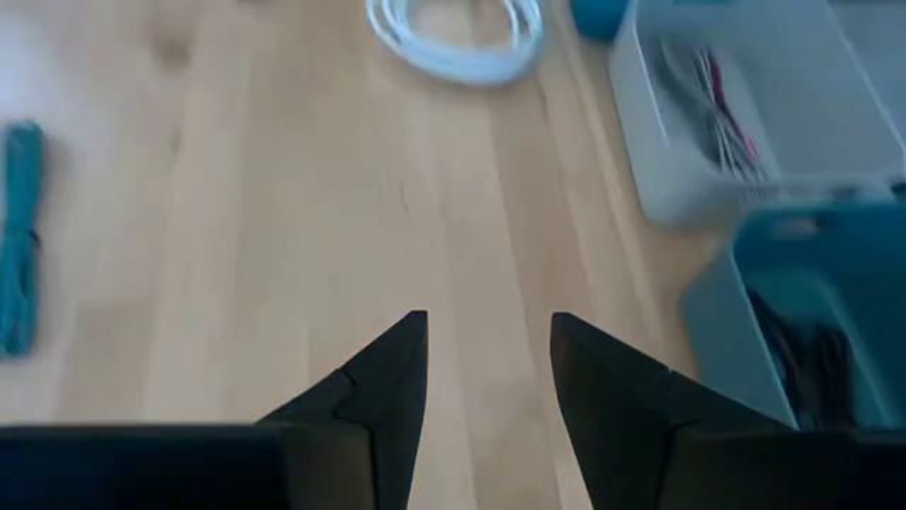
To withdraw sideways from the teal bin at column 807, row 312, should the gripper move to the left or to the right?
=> left
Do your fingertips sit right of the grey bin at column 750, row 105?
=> no
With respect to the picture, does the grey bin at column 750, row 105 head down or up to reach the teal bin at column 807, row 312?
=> down
